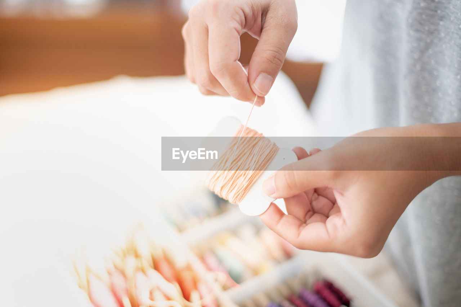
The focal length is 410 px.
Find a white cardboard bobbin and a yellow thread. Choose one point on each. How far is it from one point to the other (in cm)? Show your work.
White cardboard bobbin: at (256, 190), depth: about 17.3 cm
Yellow thread: at (241, 164), depth: about 17.7 cm
Offset across the image: about 1.2 cm
Depth offset = 17.7 - 17.3 = 0.4 cm
Total distance = sqrt(offset across the image^2 + depth offset^2) = sqrt(1.2^2 + 0.4^2) = 1.3 cm
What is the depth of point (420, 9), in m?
0.175
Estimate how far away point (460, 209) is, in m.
0.187
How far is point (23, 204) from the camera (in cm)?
25.1
